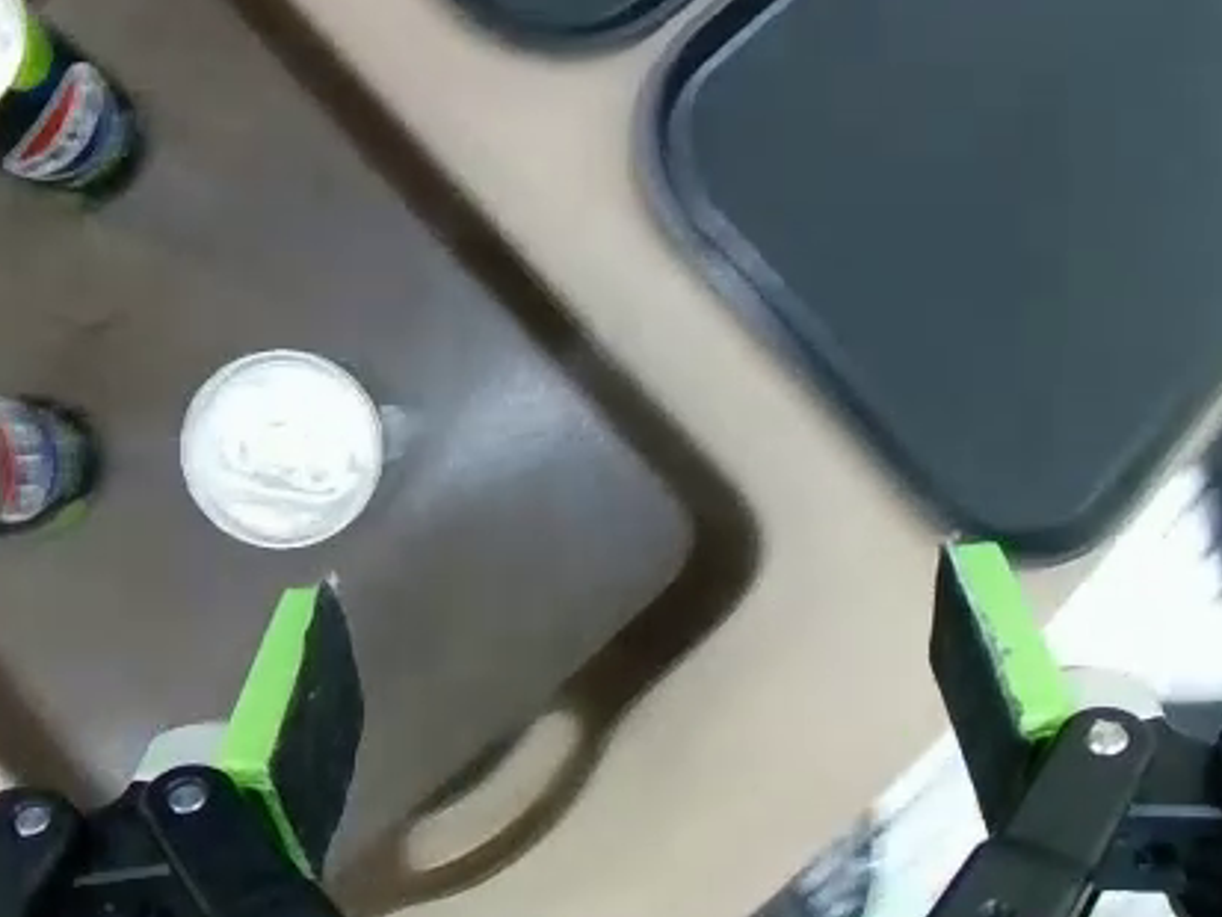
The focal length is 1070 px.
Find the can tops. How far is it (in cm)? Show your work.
Location: (282, 445)
Edges: (282, 350), (282, 548)
Size in the image = 548 − 350 = 198 px
True size ≈ 5.2 cm
Distance from the camera = focal length × true size / size in the image = 1070 × 5.2 / 198 = 28.1 cm
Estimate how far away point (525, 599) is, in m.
0.384
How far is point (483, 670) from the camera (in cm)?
38.0
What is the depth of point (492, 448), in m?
0.388
